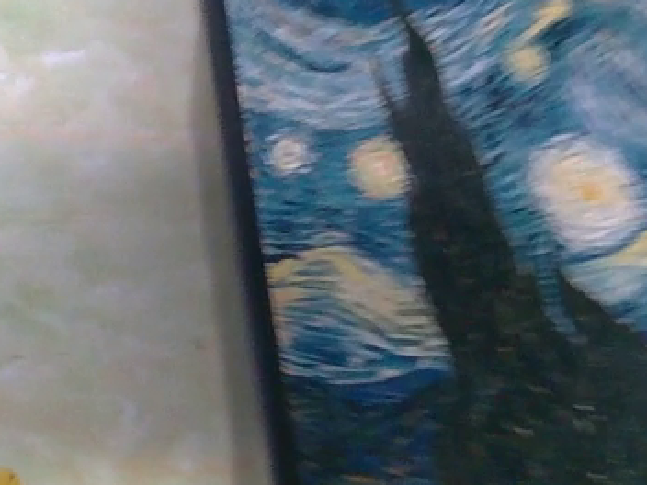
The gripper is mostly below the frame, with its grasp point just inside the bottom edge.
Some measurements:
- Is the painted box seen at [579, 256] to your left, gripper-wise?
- Nope
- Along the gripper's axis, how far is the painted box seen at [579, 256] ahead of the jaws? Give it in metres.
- 0.082 metres
